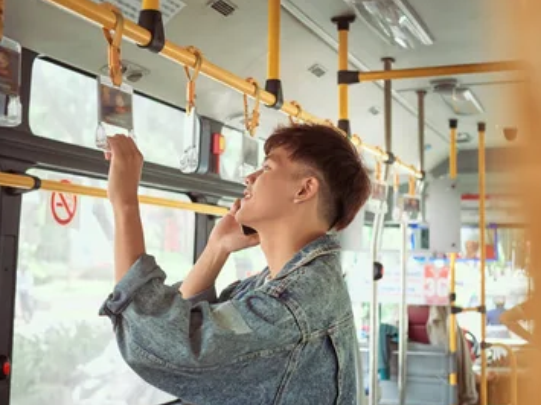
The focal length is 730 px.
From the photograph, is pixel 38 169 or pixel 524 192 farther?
pixel 38 169

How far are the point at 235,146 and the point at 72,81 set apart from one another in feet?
2.87

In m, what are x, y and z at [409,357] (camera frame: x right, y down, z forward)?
(1.09, 1.21, 5.80)

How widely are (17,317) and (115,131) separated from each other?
1534 mm

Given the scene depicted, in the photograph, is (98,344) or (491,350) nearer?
(98,344)

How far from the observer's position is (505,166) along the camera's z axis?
1.13 feet

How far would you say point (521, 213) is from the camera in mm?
331

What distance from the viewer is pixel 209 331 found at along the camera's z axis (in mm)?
1175

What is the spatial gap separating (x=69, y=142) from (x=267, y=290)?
204cm

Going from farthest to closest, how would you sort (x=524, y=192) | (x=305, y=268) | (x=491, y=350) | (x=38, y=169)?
(x=491, y=350) → (x=38, y=169) → (x=305, y=268) → (x=524, y=192)

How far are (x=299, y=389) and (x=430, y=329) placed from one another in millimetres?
4988

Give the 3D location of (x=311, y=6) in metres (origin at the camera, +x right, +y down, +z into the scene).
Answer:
(0.20, -0.93, 3.46)

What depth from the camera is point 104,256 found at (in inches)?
142

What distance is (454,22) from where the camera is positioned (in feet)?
12.3

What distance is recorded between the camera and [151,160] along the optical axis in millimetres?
3783

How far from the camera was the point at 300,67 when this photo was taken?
4183 millimetres

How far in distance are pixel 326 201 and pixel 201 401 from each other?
559mm

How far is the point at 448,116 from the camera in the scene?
610 cm

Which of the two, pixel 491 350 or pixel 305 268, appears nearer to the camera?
pixel 305 268

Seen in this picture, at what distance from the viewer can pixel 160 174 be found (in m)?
3.82

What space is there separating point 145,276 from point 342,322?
1.36 feet

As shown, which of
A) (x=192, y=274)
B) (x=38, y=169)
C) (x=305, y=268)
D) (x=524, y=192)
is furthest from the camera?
(x=38, y=169)

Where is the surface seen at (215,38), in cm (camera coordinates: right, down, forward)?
(-26, -77, 342)
